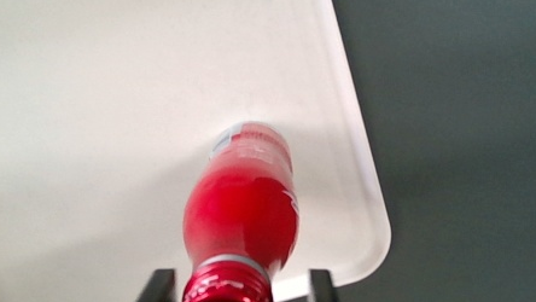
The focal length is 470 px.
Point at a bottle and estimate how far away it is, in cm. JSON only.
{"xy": [242, 216], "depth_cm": 17.2}
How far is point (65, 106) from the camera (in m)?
0.301
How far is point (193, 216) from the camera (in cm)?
18.3
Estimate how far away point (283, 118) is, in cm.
30.3
